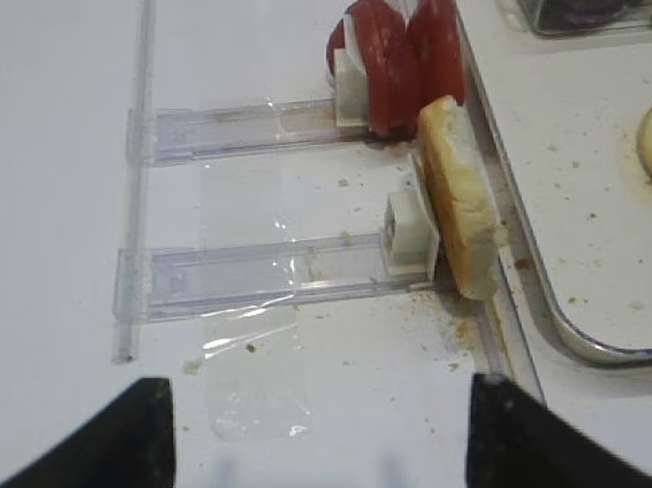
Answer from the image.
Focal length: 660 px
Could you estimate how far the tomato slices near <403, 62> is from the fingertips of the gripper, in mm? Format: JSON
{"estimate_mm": 260}

